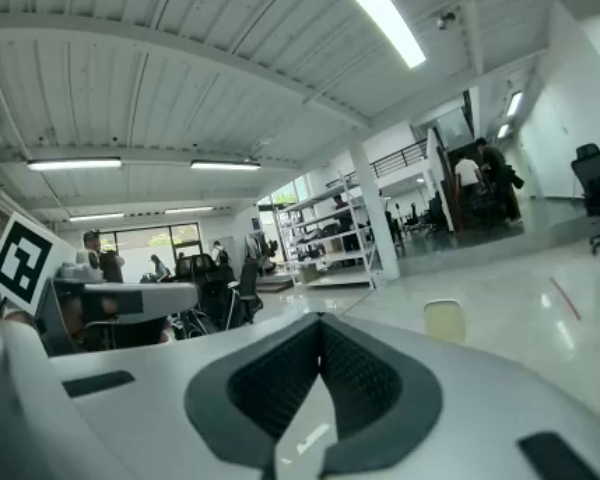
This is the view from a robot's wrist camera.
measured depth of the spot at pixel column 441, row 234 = 4.4 meters
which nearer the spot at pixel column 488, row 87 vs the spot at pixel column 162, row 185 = The spot at pixel column 488, row 87
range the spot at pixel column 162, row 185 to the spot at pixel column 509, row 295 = 5.5 meters
